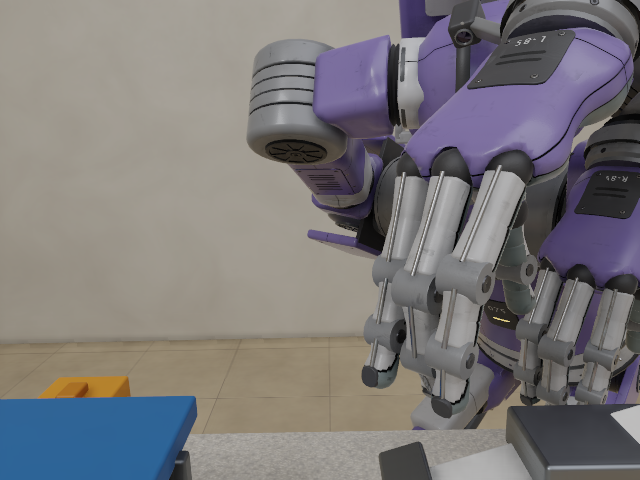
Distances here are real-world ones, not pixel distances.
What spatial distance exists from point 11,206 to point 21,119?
394 mm

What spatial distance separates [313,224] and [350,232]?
0.17 metres

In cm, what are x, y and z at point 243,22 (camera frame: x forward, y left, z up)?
(205.5, 31.6, 89.9)

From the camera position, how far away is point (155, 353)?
224.6 centimetres

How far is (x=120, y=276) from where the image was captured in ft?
7.58

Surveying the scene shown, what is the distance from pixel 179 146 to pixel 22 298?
1.06 metres

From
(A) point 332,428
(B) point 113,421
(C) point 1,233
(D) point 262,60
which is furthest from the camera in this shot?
(C) point 1,233

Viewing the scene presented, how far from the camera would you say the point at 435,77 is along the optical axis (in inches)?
14.28

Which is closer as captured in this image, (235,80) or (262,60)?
(262,60)

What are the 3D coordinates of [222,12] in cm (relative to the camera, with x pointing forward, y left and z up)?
(204.8, 40.2, 93.7)

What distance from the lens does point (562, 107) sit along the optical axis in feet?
0.62

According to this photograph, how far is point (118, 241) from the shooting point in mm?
2273

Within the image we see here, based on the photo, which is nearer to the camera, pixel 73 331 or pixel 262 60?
pixel 262 60

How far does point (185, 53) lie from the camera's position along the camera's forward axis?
208.6 centimetres

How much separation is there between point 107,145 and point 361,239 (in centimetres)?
183.3

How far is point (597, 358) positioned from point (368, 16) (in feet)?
6.58

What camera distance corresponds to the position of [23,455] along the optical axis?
233 mm

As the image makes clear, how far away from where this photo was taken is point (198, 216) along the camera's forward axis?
224.1cm

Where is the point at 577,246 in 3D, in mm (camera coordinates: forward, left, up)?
(315, -163, -4)

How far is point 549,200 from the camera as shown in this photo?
19.98 inches

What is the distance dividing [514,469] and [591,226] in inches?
7.51

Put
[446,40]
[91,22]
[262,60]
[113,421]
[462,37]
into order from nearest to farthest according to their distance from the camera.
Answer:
1. [113,421]
2. [462,37]
3. [446,40]
4. [262,60]
5. [91,22]

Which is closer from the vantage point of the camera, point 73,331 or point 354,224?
point 354,224
